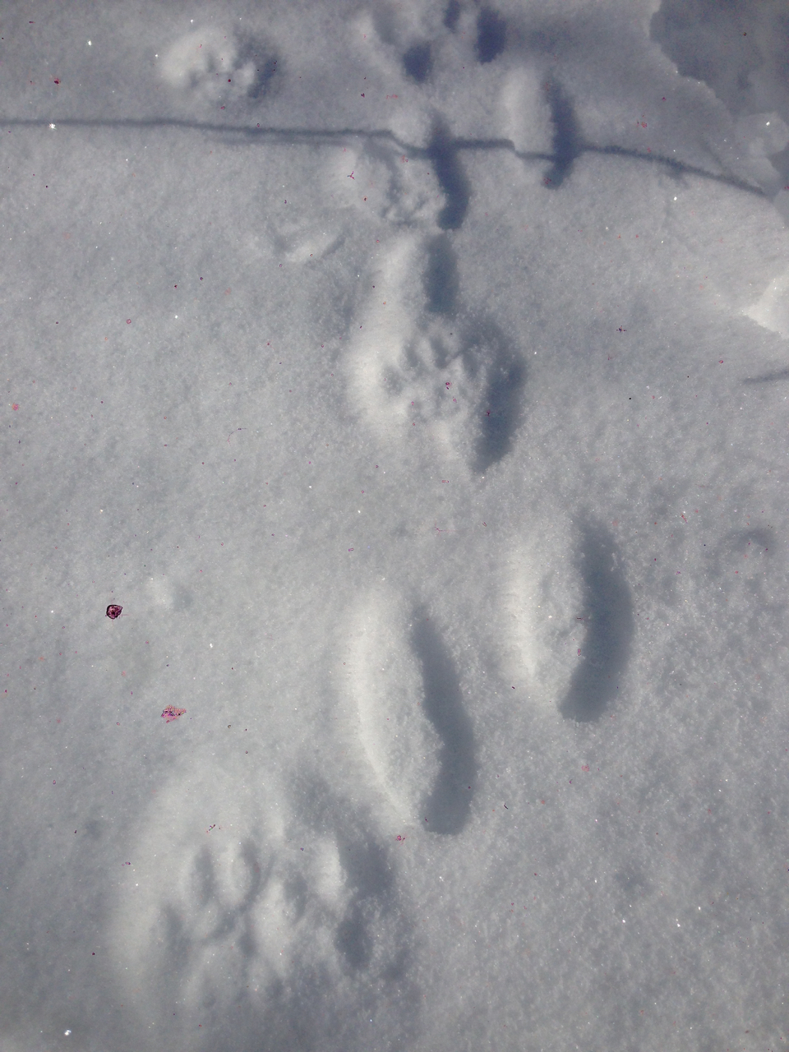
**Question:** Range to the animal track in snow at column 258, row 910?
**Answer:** approx. 10.9 in

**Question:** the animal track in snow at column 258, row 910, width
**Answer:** approx. 4.1 in

